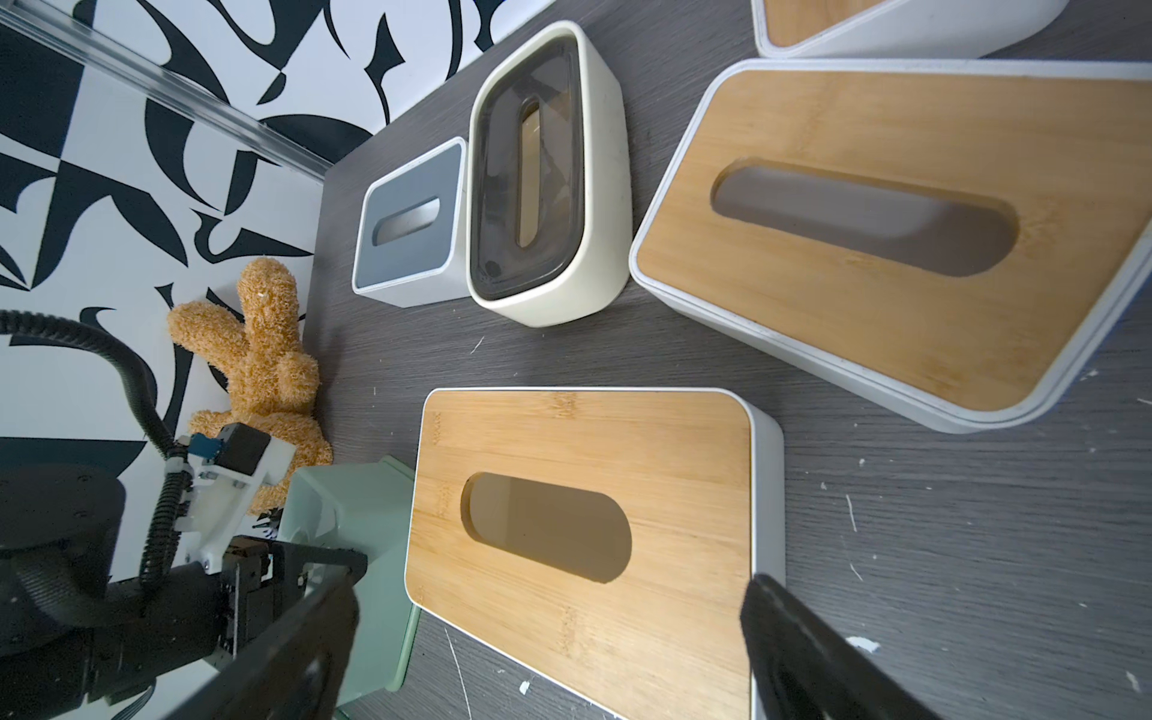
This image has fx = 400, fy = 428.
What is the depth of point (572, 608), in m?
0.188
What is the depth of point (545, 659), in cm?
19.3
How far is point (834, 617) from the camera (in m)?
0.204
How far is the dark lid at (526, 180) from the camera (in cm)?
31.2
